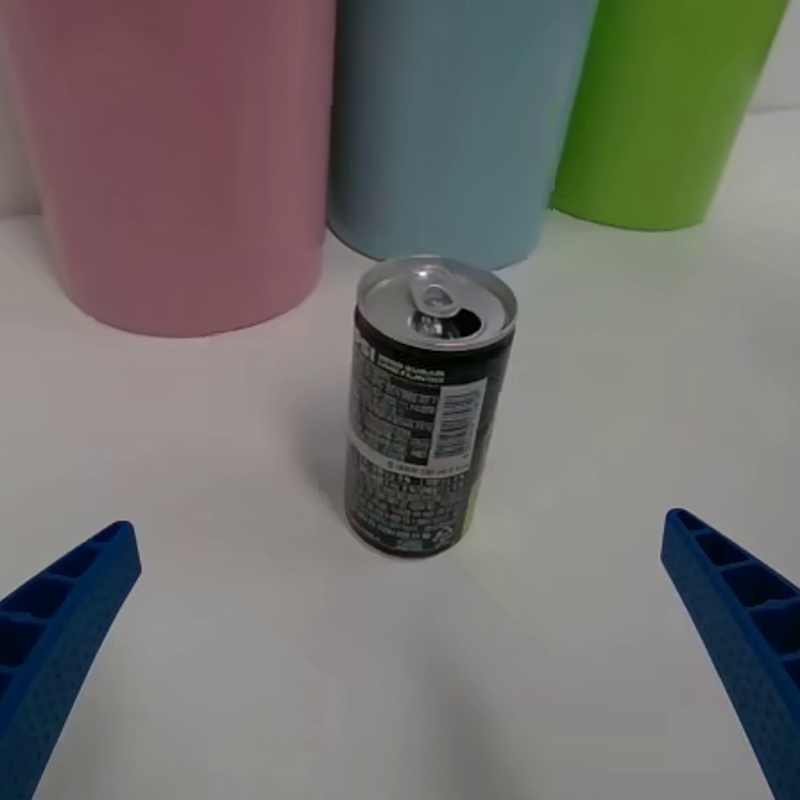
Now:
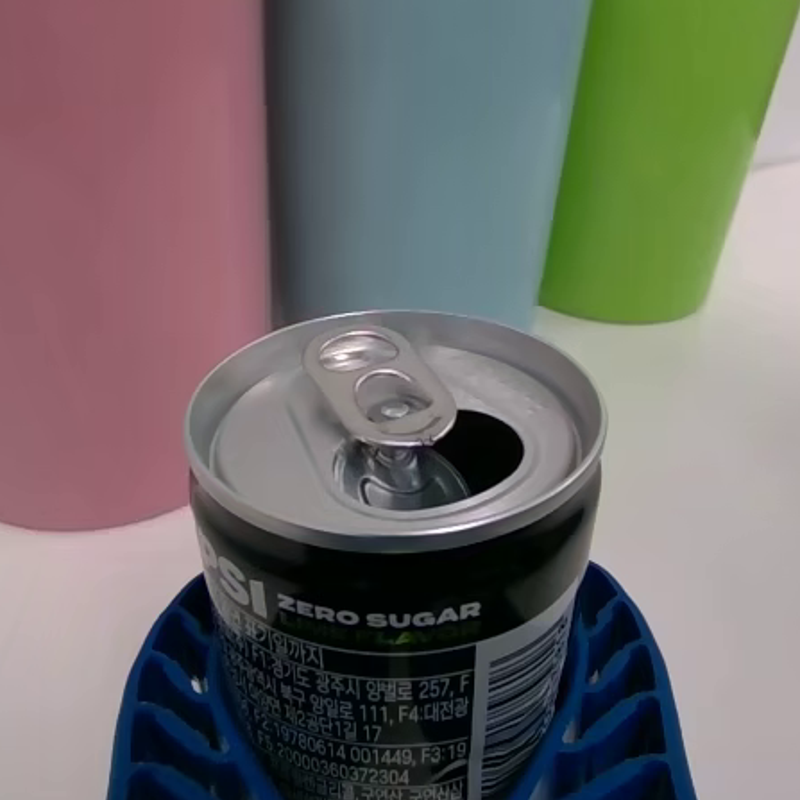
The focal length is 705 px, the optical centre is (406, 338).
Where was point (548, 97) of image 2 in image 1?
[571, 16]
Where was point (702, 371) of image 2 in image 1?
[688, 274]
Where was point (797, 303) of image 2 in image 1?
[788, 229]
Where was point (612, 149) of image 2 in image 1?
[629, 70]
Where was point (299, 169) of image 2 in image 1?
[358, 63]
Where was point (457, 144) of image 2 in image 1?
[490, 50]
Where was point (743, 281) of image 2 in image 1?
[743, 207]
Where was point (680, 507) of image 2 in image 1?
[646, 369]
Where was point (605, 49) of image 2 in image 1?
out of view
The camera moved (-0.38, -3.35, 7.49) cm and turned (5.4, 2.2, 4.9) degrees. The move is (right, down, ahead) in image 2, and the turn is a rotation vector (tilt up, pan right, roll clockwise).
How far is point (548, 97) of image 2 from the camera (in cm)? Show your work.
Match in image 1: (571, 16)
Lens distortion: small
With the camera's turn undone = (571, 16) rotated by (-5.4, -2.2, -4.9) degrees = (513, 84)
Disparity in x = 513 − 548 = -35 px
Pixels from centre = 513 − 406 = 107 px
Depth = (focal length × move right − pixels from centre × move ahead) ÷ disparity = (705 × (-0.38) − 107 × 7.49) ÷ (-35) = (-267.9 − 801.43) ÷ (-35) = -1069.33 ÷ (-35) = 30.6 cm
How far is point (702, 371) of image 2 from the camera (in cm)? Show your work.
Match in image 1: (688, 274)
Lens distortion: small
With the camera's turn undone = (688, 274) rotated by (-5.4, -2.2, -4.9) degrees = (652, 319)
Disparity in y = 319 − 371 = -52 px
Pixels from centre = 319 − 338 = -19 px
Depth = (focal length × move down − pixels from centre × move ahead) ÷ disparity = (705 × (-3.35) − (-19) × 7.49) ÷ (-52) = (-2361.75 − (-142.31)) ÷ (-52) = -2219.44 ÷ (-52) = 42.7 cm
